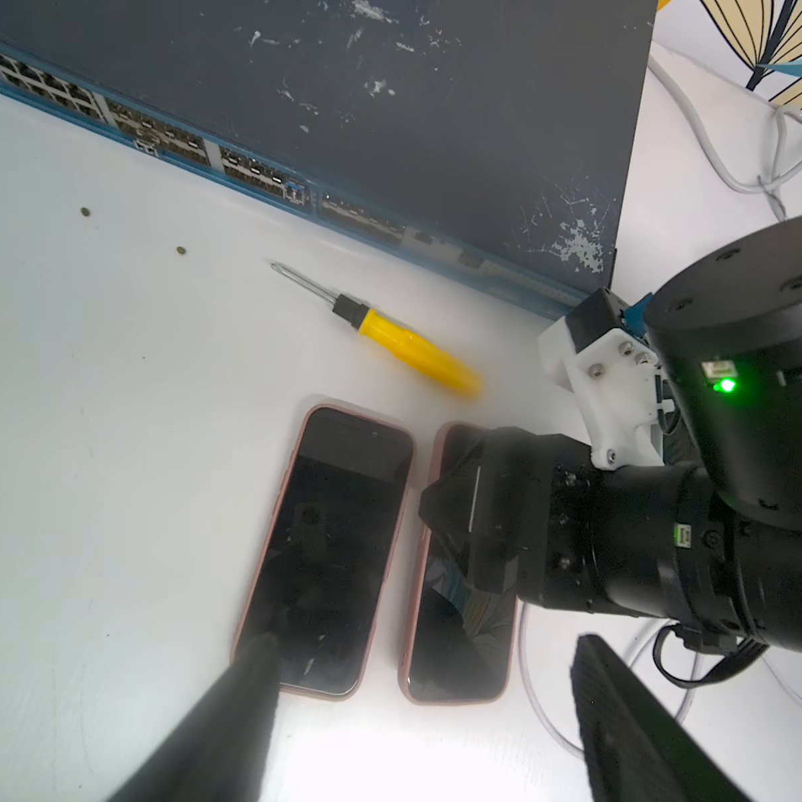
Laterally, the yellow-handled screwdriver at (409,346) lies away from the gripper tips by 0.4 inches left.
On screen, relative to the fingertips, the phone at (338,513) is higher.
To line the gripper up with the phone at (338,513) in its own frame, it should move 2.0 inches left and 3.6 inches down.
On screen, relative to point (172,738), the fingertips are higher.
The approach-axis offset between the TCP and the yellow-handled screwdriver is 8.6 inches.
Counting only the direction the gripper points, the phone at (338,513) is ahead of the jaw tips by 5.9 inches.
